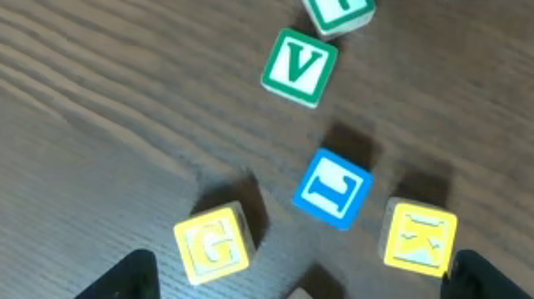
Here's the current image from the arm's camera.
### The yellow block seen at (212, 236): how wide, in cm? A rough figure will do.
3 centimetres.

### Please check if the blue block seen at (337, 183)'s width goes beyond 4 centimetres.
No.

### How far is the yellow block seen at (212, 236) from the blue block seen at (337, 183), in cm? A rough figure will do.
6 centimetres.

